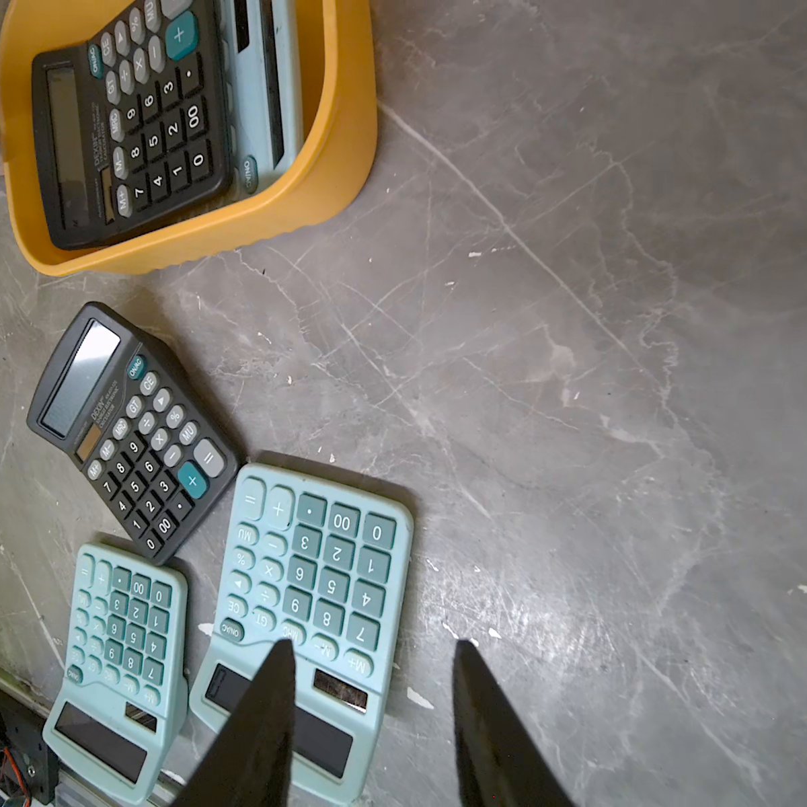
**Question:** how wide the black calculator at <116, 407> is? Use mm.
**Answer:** 153 mm

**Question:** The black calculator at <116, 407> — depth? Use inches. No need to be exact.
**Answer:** 13 in

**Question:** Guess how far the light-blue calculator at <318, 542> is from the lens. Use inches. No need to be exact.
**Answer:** 10 in

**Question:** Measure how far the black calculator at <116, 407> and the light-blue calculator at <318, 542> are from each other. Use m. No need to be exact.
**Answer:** 0.18 m

